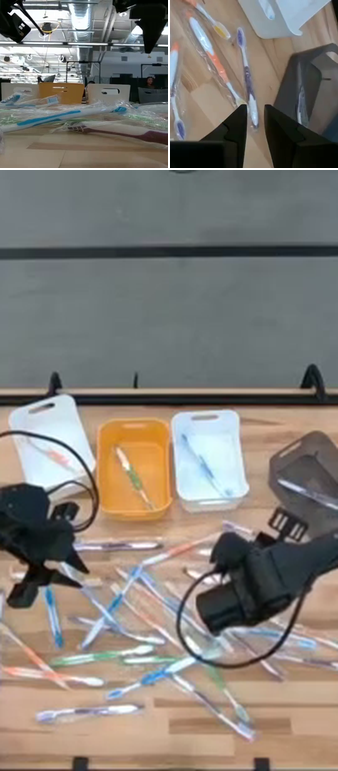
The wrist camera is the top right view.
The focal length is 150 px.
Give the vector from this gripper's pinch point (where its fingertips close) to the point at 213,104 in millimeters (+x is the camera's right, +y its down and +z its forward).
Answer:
(-67, 14, 130)

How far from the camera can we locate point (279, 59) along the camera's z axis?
0.312 m

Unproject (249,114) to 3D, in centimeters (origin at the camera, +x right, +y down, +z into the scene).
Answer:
(-1.0, 5.5, 27.8)

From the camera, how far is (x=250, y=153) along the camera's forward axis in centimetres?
28.9

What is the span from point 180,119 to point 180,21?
0.140 meters

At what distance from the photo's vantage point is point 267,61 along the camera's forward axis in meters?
0.295

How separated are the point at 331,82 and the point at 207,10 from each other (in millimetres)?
334

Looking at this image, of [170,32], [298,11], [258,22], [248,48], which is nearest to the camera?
[170,32]

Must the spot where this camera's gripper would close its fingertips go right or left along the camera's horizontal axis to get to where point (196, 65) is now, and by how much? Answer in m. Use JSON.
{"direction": "left", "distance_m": 0.088}

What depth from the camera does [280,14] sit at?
201mm

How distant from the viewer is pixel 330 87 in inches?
15.99

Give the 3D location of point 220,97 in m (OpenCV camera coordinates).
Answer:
(-0.055, 0.023, 0.246)

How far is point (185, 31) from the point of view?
0.680ft

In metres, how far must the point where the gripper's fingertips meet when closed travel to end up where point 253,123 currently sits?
0.184

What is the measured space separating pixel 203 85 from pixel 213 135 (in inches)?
7.05

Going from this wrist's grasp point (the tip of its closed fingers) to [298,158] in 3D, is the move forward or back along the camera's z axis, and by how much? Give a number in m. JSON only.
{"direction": "back", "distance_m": 0.052}

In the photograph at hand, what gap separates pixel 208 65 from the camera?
230 mm

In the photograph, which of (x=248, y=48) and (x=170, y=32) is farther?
(x=248, y=48)

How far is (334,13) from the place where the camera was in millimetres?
400

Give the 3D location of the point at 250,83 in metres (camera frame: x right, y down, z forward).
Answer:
(-0.007, -0.001, 0.275)

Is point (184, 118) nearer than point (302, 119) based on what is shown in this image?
Yes

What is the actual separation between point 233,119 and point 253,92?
20.3 centimetres

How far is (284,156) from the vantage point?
7.0 cm

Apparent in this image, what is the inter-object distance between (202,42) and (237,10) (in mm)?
85

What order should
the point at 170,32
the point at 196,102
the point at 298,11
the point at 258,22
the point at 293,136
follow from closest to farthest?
the point at 293,136, the point at 170,32, the point at 196,102, the point at 258,22, the point at 298,11

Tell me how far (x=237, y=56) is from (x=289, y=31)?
93 millimetres

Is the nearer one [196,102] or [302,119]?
[196,102]
